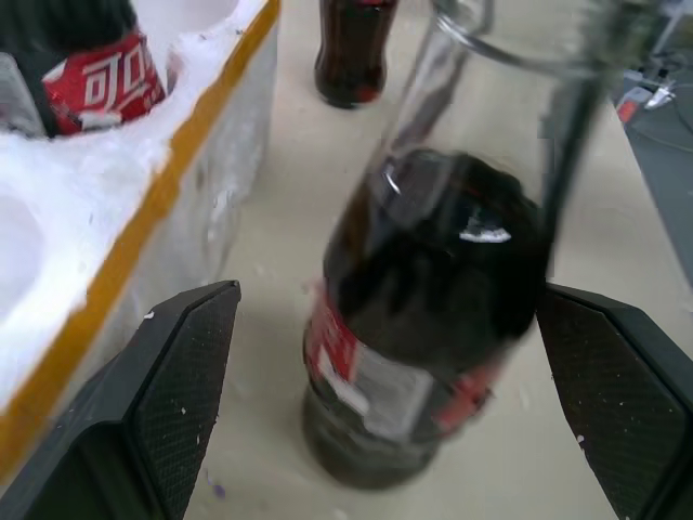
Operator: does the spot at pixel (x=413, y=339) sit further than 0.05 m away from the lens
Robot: Yes.
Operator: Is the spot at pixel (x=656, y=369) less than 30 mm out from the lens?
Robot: No.
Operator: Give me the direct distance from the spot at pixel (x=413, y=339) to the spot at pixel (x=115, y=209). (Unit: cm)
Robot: About 8.8 cm.
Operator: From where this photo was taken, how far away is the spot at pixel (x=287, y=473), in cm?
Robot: About 16.8 cm.
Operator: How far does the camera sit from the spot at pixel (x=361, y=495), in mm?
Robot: About 166 mm.
